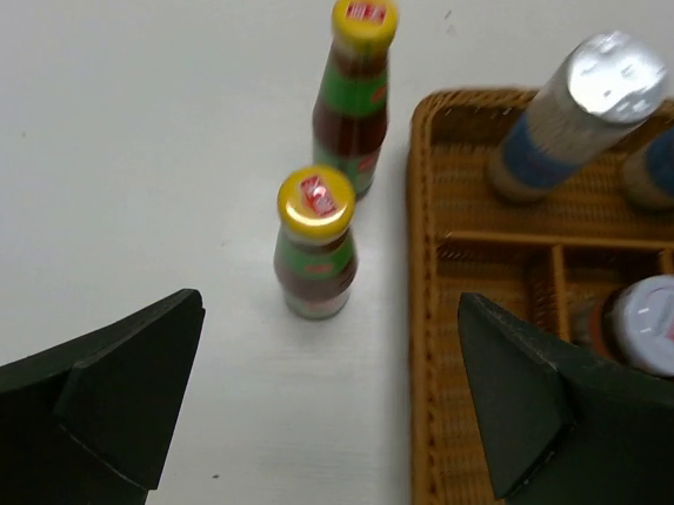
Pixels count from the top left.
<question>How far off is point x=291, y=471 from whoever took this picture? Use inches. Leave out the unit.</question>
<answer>13.3</answer>
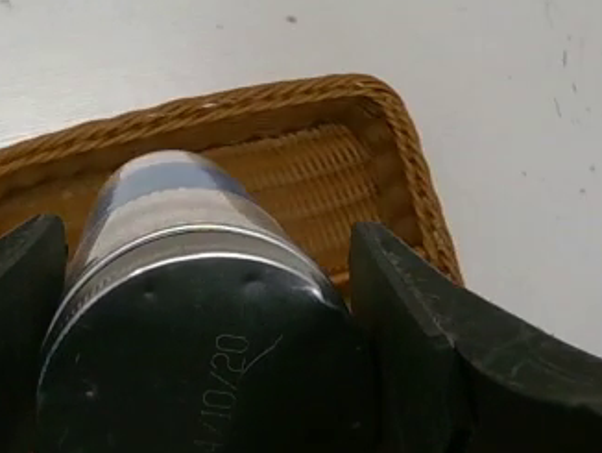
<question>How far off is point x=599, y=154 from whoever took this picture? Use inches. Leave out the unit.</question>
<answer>23.8</answer>
